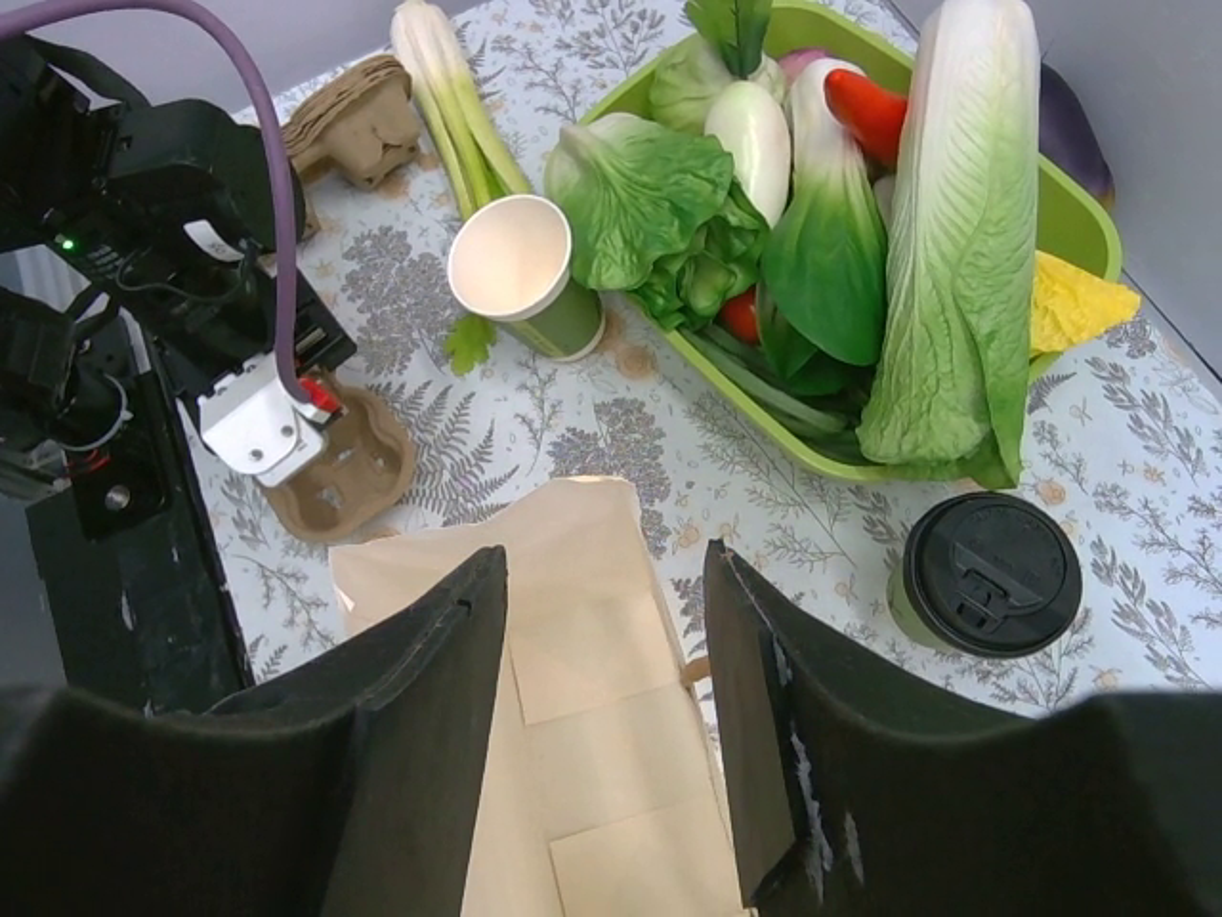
Before I do anything, I need to know how wide the lidless green cup seen at (506, 268) is. (Unit: millimetres) A rough figure will do. Answer in JSON. Answer: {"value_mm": 73}
I'd like the distance from the camera to the paper bag. (Unit: millimetres) A rough figure will do. Answer in JSON. Answer: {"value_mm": 479}
Estimate the distance between the camera and the lidless green cup seen at (506, 268). (Unit: millimetres) A rough figure will do. Answer in JSON. Answer: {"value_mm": 502}
